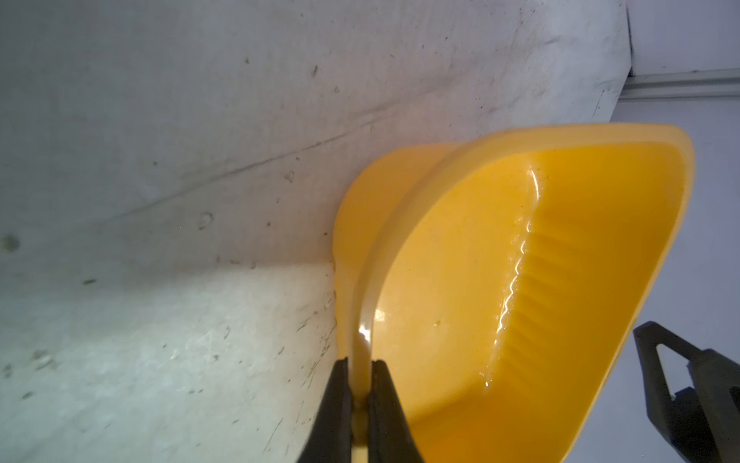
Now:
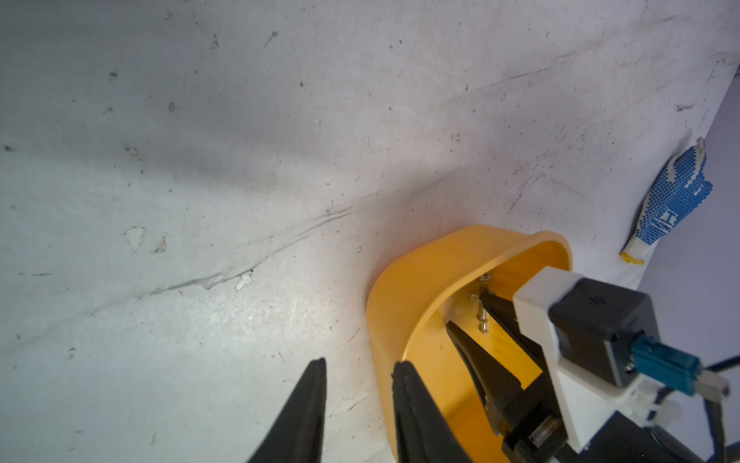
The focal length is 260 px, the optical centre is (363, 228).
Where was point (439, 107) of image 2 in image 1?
out of view
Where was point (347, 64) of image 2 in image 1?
out of view
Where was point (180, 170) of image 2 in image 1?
out of view
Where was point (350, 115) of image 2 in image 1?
out of view
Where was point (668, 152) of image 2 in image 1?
hidden
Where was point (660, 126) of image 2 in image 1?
hidden
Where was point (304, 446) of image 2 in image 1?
on the gripper
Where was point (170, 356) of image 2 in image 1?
out of view
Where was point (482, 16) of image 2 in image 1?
out of view
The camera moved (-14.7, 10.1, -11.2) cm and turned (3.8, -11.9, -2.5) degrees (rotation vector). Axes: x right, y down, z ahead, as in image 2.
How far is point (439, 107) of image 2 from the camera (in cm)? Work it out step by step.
Same point in image 1: out of view, so can't triangulate
Depth: about 18.4 cm
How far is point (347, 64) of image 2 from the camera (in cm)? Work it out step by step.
Same point in image 1: out of view, so can't triangulate
Depth: about 14.8 cm
